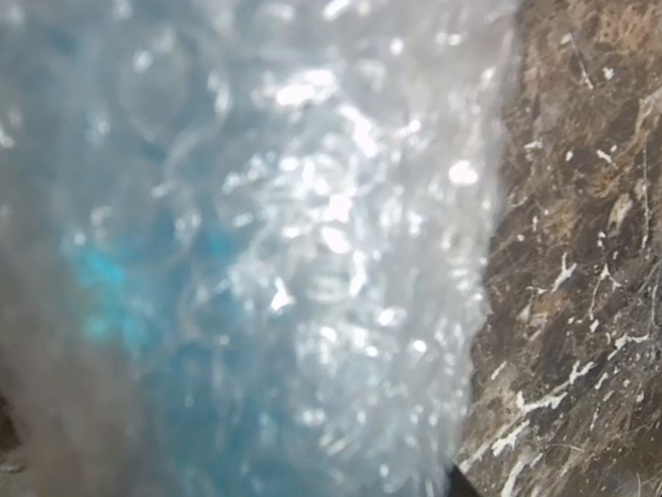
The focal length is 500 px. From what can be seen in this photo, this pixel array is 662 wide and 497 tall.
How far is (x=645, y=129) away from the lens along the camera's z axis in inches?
7.96

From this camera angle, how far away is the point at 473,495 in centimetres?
8.9

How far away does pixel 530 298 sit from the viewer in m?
0.19

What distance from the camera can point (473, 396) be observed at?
0.19 m

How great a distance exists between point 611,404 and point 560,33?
0.16 m

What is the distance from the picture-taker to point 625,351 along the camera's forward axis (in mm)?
242

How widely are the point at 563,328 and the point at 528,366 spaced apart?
0.02 meters

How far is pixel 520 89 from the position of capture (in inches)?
6.14

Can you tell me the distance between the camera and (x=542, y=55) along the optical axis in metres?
0.16

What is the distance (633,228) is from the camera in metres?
0.22

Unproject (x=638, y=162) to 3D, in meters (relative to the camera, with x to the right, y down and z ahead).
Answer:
(0.116, -0.032, 0.206)

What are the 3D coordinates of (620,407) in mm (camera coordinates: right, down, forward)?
(130, 66, 254)

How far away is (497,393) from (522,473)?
0.05 meters

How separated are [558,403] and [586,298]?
0.04 m

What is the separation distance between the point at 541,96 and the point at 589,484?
0.589 feet

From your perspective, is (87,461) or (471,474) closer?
(87,461)

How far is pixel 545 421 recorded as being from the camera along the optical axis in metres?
0.22

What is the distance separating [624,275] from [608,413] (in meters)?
0.06

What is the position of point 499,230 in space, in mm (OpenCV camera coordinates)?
(53, -6, 169)
